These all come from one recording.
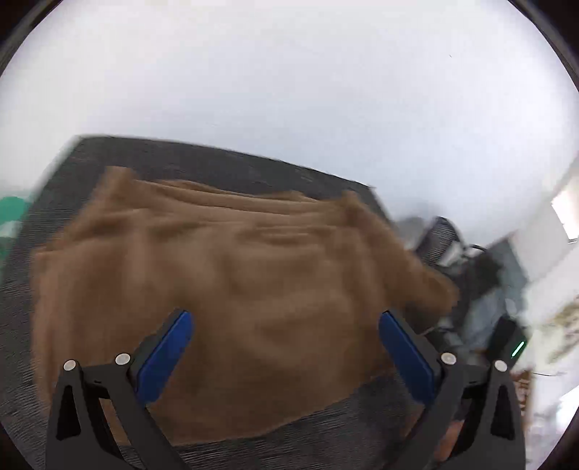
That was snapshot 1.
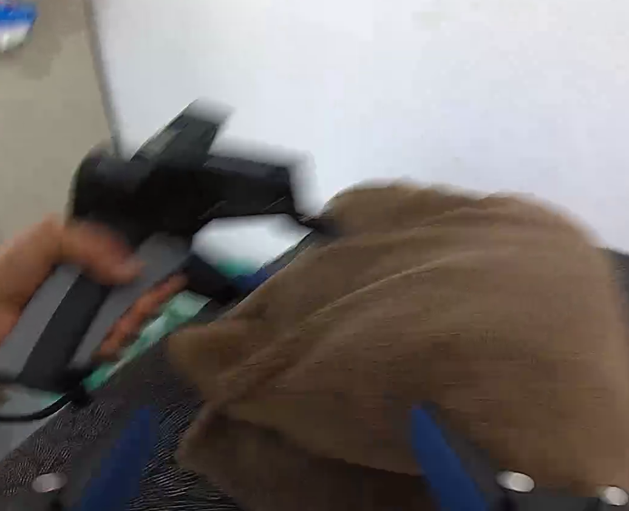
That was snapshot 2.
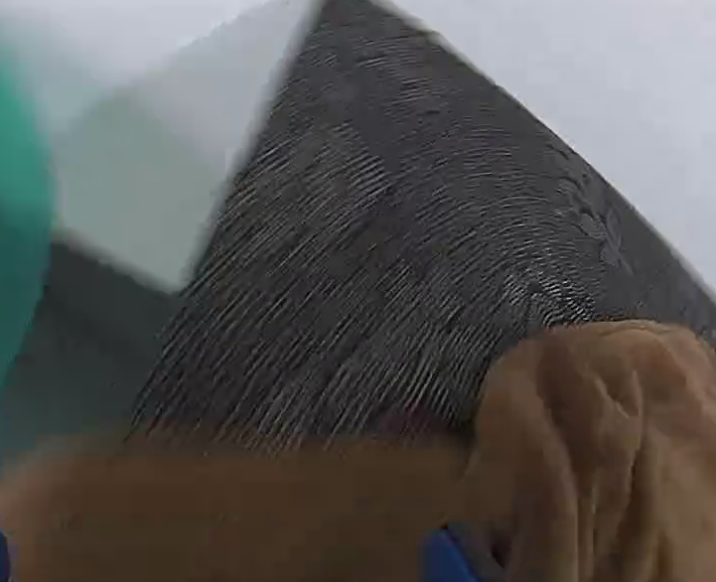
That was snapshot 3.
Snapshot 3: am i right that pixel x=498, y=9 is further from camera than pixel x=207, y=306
yes

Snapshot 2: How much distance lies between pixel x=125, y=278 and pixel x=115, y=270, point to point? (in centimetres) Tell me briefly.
That's roughly 0.8 centimeters.

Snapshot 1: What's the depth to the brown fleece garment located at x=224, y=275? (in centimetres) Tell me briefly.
Somewhere near 18.4 centimeters.

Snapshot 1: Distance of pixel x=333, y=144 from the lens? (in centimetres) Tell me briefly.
Roughly 41.6 centimeters from the viewpoint.

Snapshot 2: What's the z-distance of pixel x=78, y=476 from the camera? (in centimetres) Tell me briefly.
That's 6.0 centimeters.

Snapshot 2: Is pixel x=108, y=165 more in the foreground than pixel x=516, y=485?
no

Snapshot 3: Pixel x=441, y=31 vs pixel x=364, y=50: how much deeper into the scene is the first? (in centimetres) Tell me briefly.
I'd say 5.5 centimeters.

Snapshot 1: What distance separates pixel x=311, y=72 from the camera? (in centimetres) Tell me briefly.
It's roughly 28.4 centimeters from the lens.

